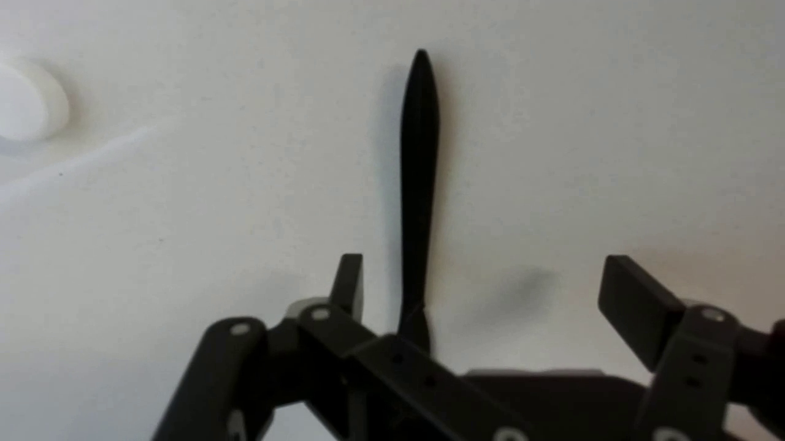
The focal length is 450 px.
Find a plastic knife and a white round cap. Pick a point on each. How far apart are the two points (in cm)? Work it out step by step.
Plastic knife: at (419, 171), depth ≈ 15.7 cm
White round cap: at (27, 101), depth ≈ 15.6 cm
Gap across the image ≈ 13.8 cm
Depth gap = 15.7 - 15.6 = 0.1 cm
Straight-line distance = sqrt(gap across the image^2 + depth gap^2) = sqrt(13.8^2 + 0.1^2) = 13.8 cm
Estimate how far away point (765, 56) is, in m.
0.140
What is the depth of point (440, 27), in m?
0.143
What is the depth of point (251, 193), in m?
0.170
